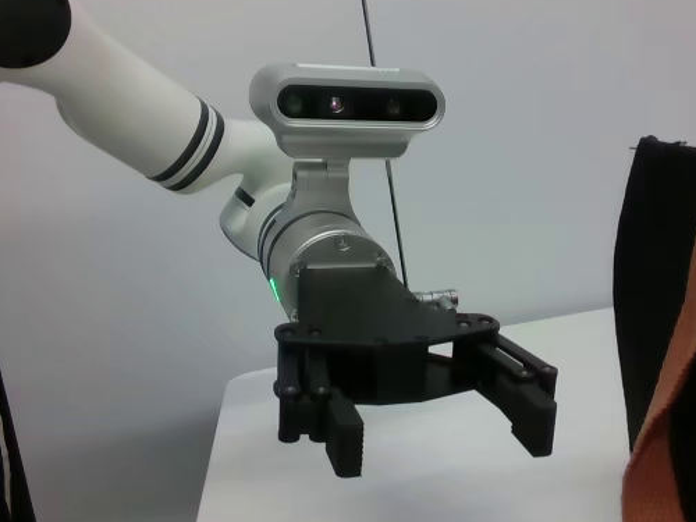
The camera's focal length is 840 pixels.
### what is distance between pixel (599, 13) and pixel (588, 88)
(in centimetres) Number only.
7.2

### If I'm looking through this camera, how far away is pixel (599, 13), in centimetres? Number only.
81.2

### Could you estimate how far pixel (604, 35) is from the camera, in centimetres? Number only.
81.7

